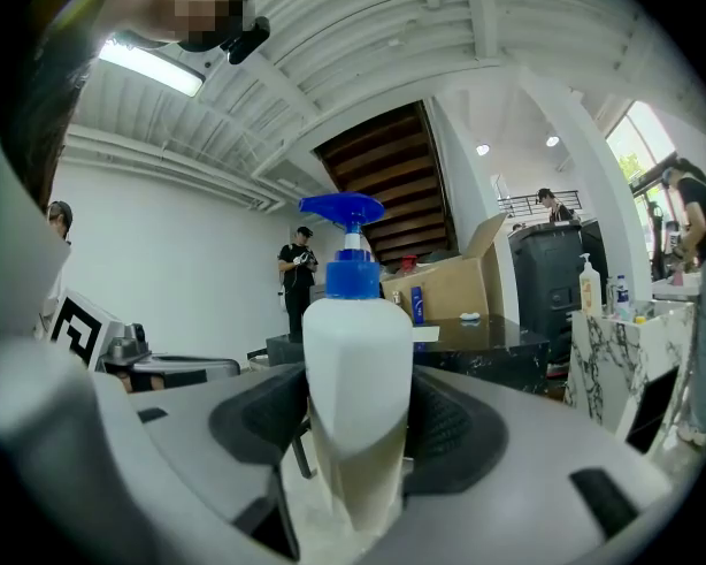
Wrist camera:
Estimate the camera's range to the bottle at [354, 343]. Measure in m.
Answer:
0.06 meters
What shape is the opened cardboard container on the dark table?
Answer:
It is a rectangular box with its flaps open.
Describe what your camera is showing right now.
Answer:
A gripper holds a white pump bottle with a blue top in a white-walled room, with people, a cardboard box on a dark table, a staircase and a marble-patterned stand in the background.
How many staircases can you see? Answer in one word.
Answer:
One
